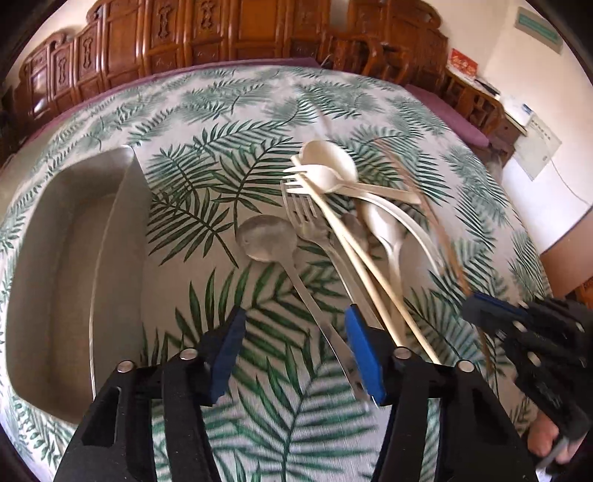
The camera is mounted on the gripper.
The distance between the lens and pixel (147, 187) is 0.168 m.
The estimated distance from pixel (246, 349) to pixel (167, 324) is 0.057 m.
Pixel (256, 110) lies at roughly 0.278 m from the camera.
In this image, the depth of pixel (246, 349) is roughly 0.132 m.
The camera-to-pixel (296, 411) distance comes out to 0.115 m.
